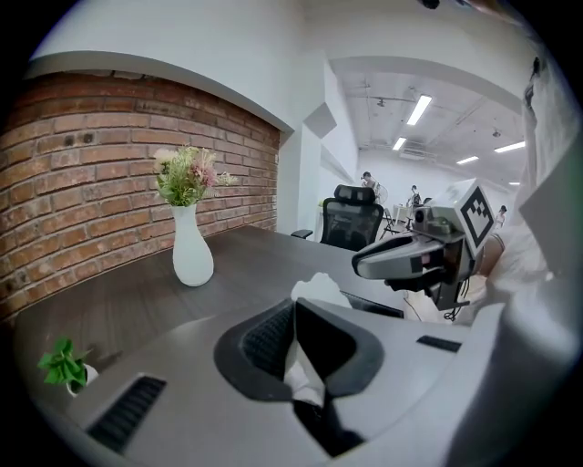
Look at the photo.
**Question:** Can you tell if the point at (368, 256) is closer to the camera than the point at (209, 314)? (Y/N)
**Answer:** Y

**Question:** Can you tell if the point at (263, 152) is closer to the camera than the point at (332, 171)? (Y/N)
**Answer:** Y

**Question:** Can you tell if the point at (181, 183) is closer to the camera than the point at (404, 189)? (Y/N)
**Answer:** Y

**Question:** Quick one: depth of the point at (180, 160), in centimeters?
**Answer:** Approx. 19.8 cm

